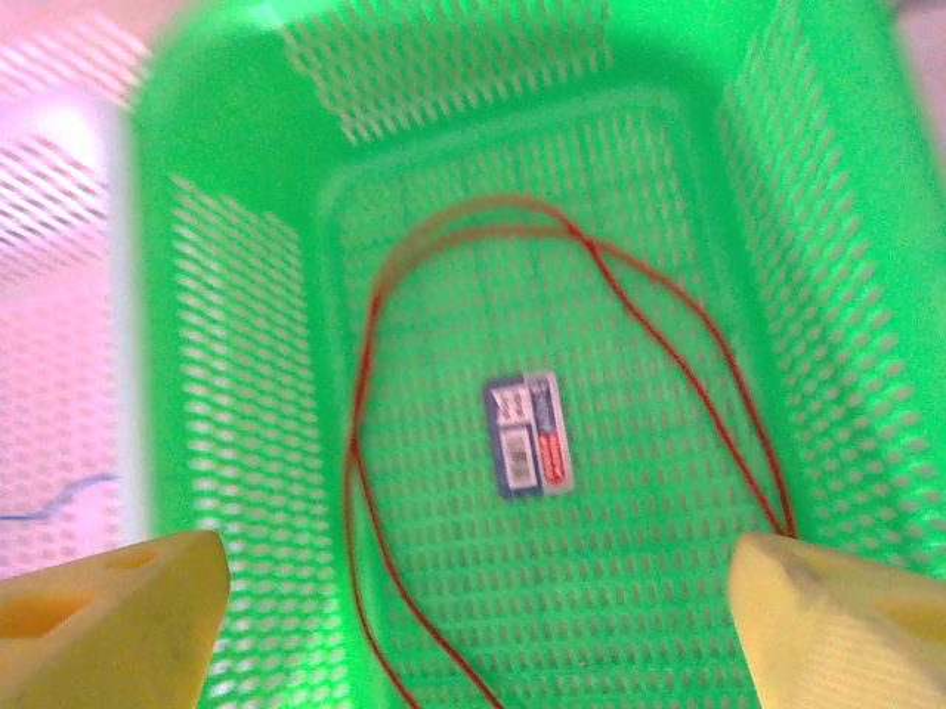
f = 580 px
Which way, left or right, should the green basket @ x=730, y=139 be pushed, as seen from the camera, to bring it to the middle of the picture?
Left
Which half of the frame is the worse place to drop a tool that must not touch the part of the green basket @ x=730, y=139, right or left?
Right
